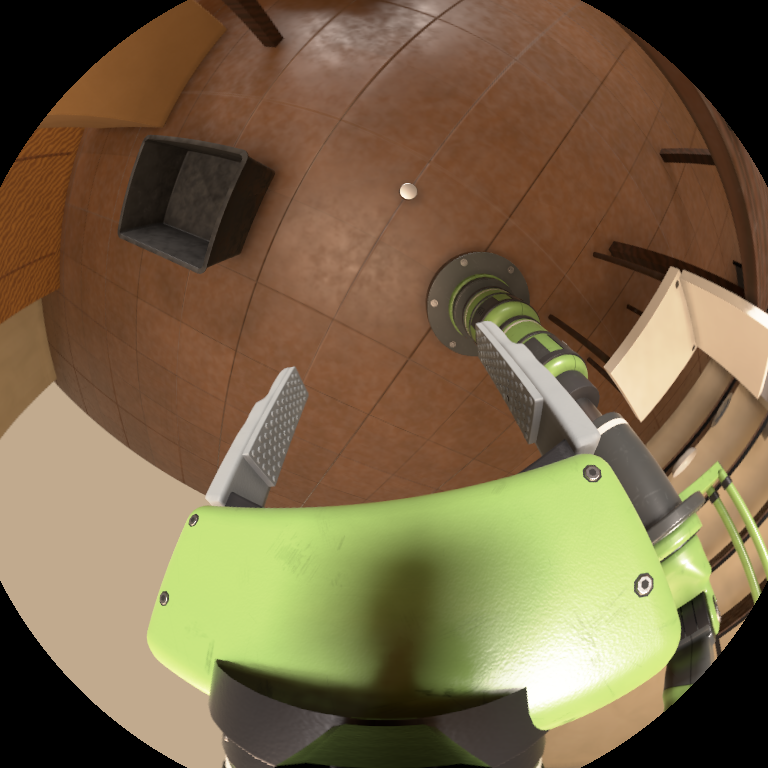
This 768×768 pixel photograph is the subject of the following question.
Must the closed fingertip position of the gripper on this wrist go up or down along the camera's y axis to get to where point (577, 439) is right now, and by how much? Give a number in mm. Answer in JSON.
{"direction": "down", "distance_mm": 28}

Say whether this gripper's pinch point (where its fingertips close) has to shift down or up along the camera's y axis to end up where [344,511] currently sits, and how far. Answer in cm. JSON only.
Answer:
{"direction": "down", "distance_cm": 3.8}

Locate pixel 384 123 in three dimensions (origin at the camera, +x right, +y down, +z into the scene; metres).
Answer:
(0.002, -0.881, 0.564)

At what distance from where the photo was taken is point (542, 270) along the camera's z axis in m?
0.839

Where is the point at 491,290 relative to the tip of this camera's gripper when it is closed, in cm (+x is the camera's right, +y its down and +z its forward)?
(33.6, -28.0, 58.6)

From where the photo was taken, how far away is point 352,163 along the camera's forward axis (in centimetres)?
65.4

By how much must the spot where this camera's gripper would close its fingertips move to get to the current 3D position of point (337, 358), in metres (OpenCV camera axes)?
(-0.196, -0.094, 0.932)

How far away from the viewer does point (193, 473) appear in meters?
1.650

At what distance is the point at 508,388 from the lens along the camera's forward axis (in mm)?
100

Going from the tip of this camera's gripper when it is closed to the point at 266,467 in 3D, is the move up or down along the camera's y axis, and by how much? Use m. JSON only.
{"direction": "down", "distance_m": 0.048}

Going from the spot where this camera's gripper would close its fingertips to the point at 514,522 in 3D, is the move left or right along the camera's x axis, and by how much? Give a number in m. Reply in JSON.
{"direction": "right", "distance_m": 0.021}

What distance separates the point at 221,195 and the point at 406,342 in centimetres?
97.1

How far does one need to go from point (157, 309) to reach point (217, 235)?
0.720 m

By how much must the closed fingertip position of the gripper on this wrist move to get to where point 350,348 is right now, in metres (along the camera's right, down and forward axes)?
(-0.138, -0.132, 0.906)

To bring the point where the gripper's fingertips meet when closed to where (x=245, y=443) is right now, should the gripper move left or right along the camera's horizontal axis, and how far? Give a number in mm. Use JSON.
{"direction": "left", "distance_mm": 58}

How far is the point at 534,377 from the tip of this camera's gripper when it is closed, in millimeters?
83

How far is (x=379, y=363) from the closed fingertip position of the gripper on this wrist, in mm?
947

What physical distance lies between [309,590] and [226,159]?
118.9cm

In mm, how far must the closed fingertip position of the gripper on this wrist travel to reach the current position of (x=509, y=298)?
637

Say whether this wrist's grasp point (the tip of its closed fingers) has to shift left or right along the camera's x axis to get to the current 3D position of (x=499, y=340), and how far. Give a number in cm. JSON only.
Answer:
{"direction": "right", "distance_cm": 5.2}
